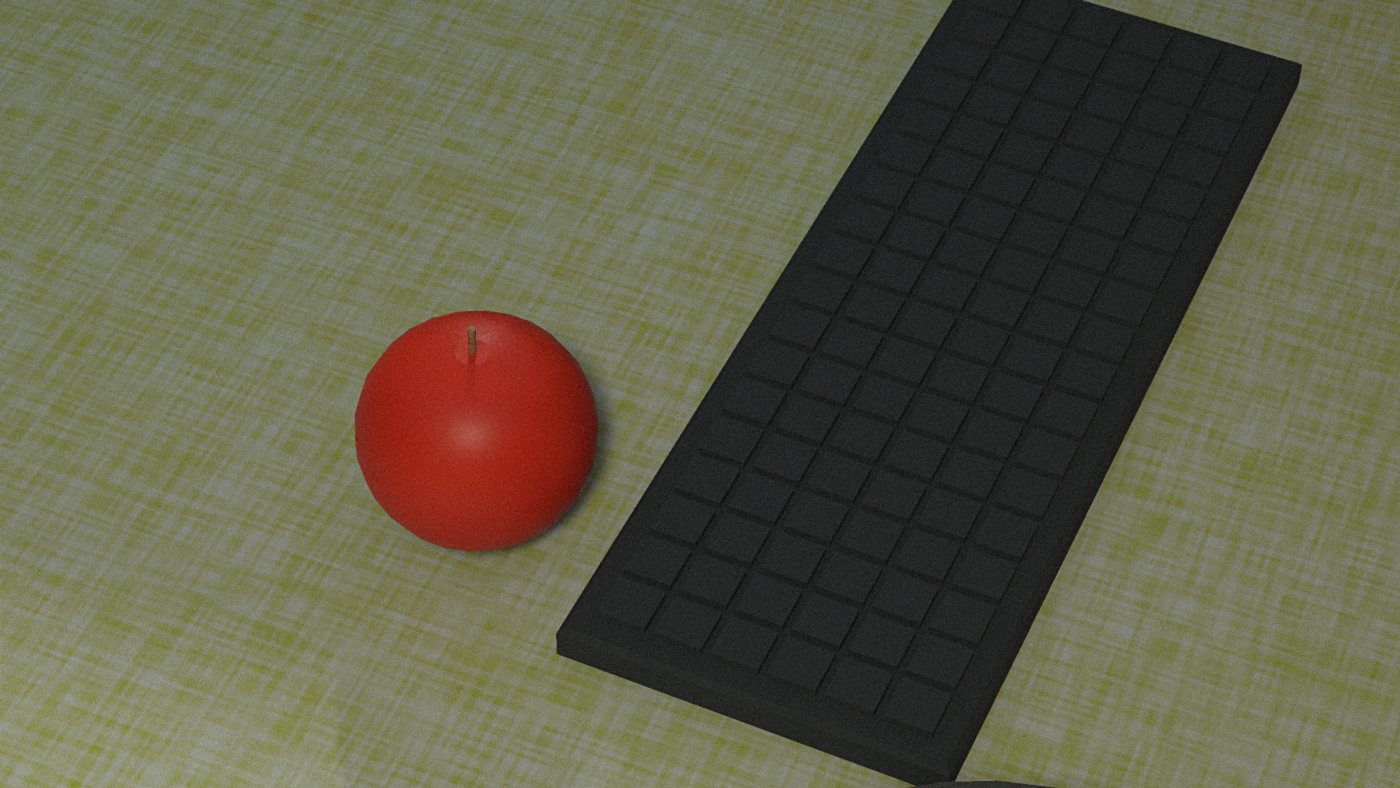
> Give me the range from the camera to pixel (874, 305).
107.9 cm
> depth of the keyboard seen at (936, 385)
105.4 cm
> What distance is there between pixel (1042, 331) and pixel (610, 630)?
19.2 cm
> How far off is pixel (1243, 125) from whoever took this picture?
114.9 cm
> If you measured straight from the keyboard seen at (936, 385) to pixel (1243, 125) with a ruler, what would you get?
17.8 cm
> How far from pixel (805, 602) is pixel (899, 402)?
8.9 cm
